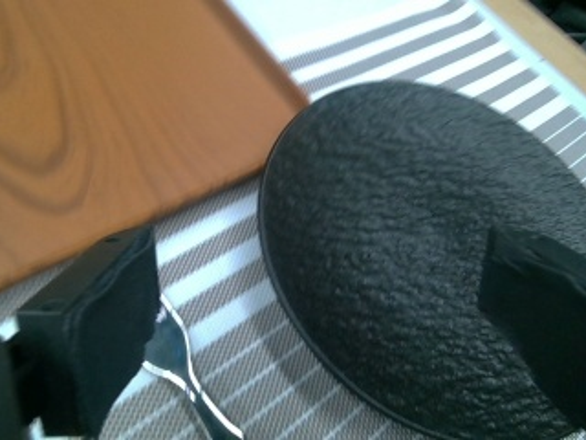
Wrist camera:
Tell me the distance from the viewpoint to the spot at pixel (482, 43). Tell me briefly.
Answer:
The depth is 0.341 metres.
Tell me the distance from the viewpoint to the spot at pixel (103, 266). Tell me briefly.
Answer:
The depth is 0.075 metres.
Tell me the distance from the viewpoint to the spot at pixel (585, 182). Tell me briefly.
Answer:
The depth is 0.285 metres.
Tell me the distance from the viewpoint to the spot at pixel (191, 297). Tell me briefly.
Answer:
The depth is 0.190 metres.
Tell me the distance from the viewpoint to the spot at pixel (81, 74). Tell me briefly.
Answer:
The depth is 0.236 metres.
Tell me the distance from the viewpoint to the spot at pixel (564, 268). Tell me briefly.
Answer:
The depth is 0.071 metres.
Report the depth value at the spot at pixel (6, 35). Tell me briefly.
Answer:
Close to 0.237 metres.
